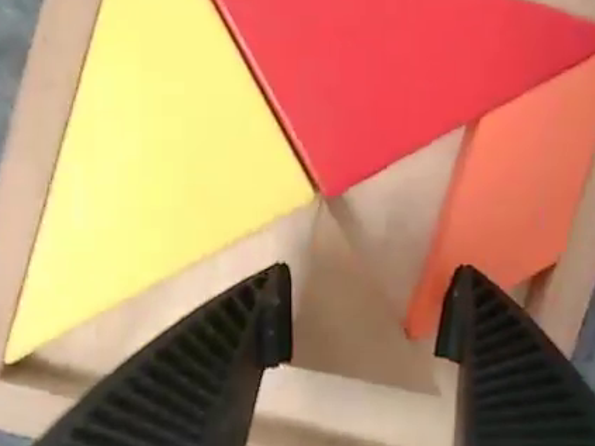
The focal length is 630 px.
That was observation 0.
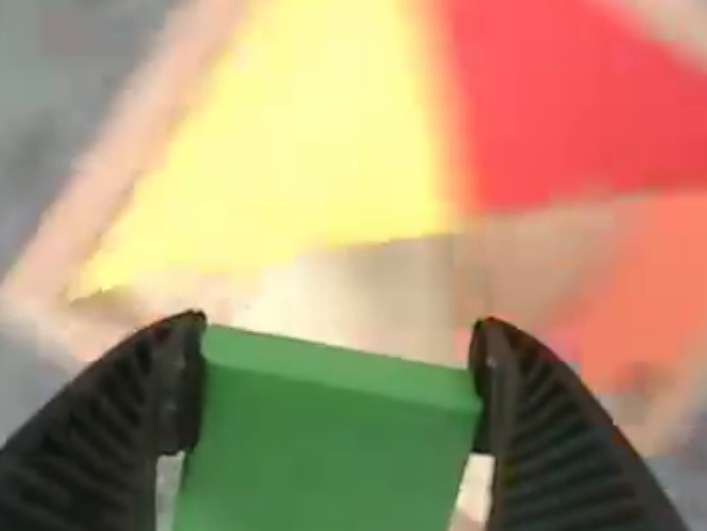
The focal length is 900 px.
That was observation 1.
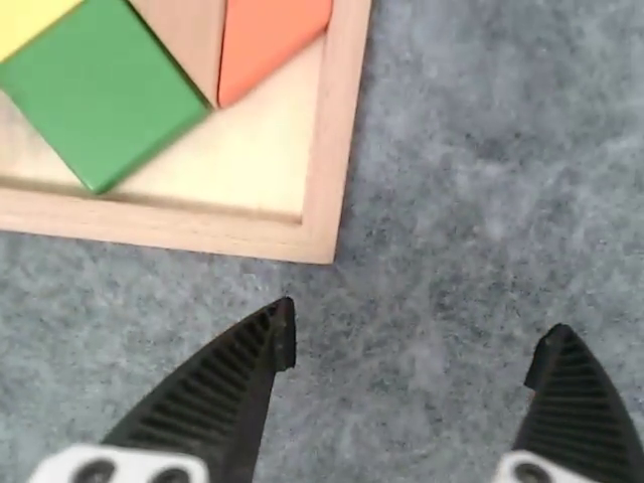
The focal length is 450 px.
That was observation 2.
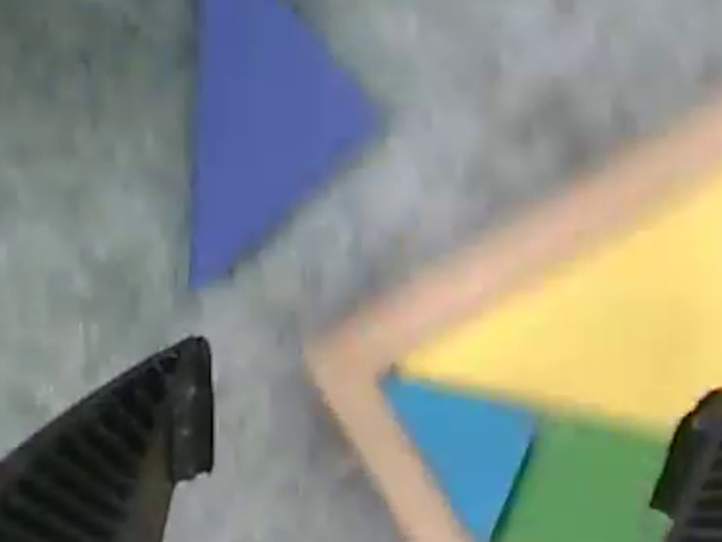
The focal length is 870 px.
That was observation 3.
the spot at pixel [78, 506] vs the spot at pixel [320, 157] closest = spot at pixel [78, 506]
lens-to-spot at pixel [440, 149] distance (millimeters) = 175
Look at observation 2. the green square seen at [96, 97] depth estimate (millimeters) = 112
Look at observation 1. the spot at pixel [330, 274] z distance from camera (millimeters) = 174
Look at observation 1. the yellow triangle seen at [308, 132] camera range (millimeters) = 162
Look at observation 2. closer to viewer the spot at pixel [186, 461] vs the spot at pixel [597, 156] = spot at pixel [186, 461]
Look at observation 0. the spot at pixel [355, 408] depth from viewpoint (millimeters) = 143
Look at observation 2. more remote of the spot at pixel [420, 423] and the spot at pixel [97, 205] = spot at pixel [420, 423]
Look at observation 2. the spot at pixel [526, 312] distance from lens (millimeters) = 144
